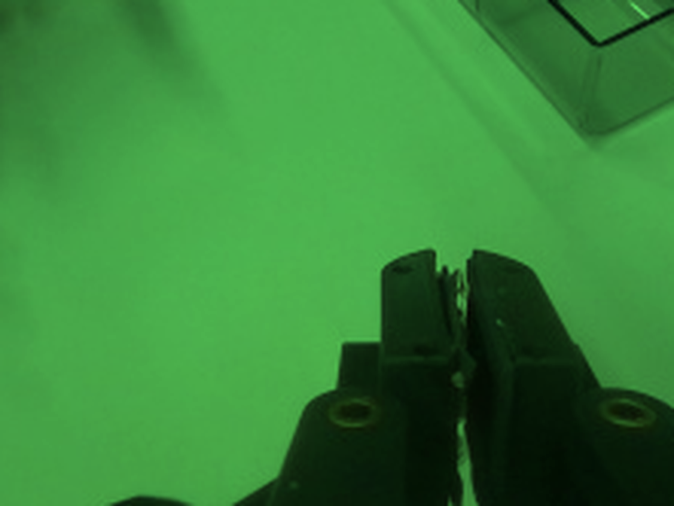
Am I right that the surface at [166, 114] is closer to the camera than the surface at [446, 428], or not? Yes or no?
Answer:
no
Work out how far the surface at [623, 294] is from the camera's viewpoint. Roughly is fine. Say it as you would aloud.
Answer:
one hundred eighty-two millimetres
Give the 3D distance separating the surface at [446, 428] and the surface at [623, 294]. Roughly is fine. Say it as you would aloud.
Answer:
one hundred twenty-seven millimetres
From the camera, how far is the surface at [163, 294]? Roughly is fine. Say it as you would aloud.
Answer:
two hundred nine millimetres
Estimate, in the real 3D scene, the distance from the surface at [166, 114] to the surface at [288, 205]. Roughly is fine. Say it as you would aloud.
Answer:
sixty-four millimetres
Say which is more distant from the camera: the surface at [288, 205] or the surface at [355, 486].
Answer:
the surface at [288, 205]
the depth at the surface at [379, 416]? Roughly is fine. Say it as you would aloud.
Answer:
sixty-nine millimetres
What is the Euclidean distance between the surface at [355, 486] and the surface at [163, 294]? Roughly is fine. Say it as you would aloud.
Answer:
one hundred fifty-nine millimetres
